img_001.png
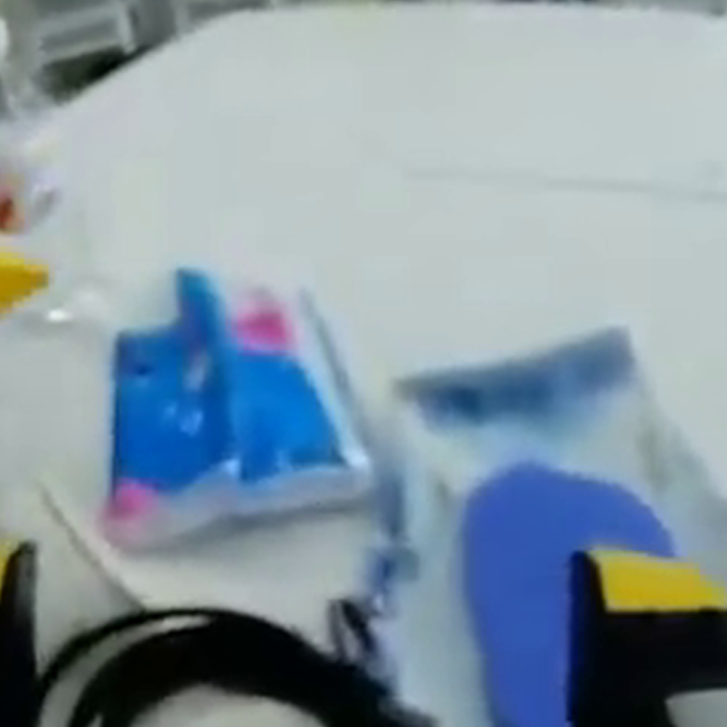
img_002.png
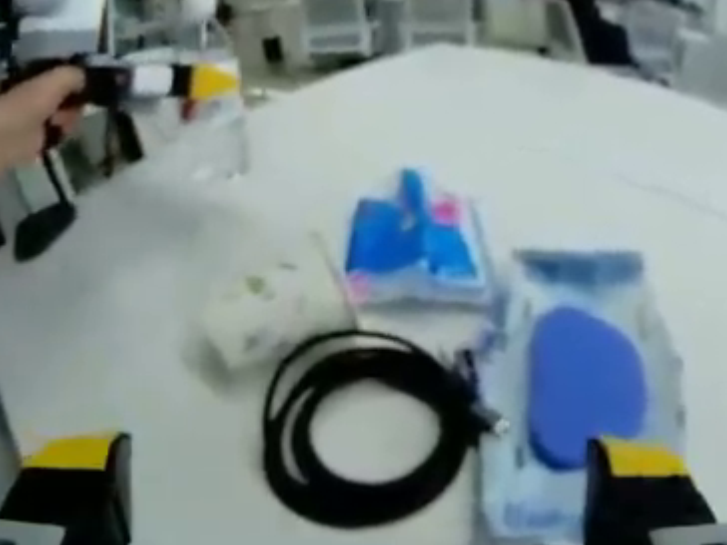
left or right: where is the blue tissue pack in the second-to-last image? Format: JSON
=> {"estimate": "left"}
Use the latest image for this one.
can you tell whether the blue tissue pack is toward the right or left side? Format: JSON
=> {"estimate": "right"}
